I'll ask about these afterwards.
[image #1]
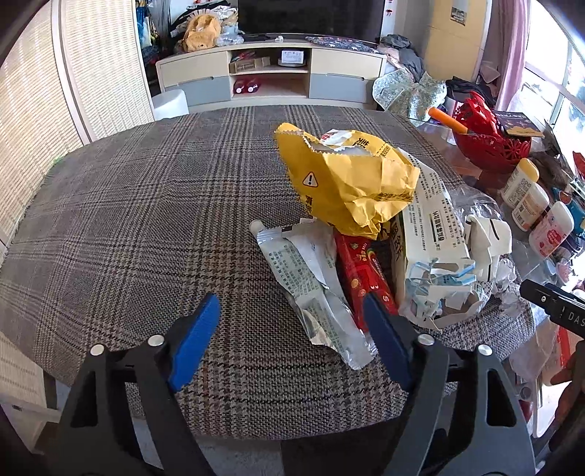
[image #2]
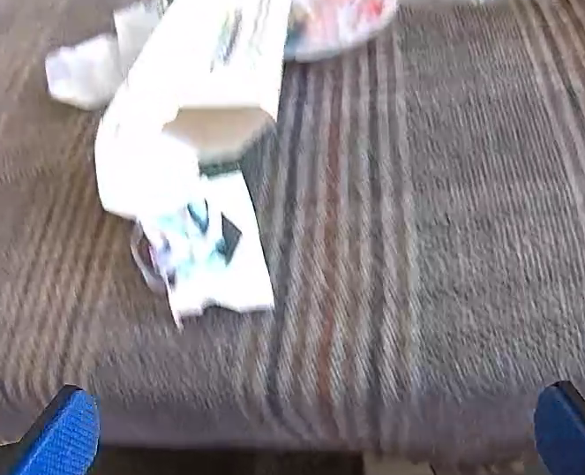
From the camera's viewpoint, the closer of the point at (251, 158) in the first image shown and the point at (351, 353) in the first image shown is the point at (351, 353) in the first image shown.
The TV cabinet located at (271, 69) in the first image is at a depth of 1151 millimeters.
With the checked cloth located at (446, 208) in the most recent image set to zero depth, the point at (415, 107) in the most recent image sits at 30 millimeters.
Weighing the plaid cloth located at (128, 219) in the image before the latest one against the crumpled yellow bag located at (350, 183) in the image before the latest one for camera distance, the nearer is the crumpled yellow bag.
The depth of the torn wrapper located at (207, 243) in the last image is 190 millimeters.
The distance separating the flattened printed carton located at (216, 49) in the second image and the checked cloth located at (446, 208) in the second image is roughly 110 millimeters.
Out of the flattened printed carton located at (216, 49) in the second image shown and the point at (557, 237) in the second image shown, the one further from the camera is the flattened printed carton located at (216, 49) in the second image shown.
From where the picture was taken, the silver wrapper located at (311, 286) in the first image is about 156 millimeters away.
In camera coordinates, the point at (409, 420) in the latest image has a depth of 175 millimeters.
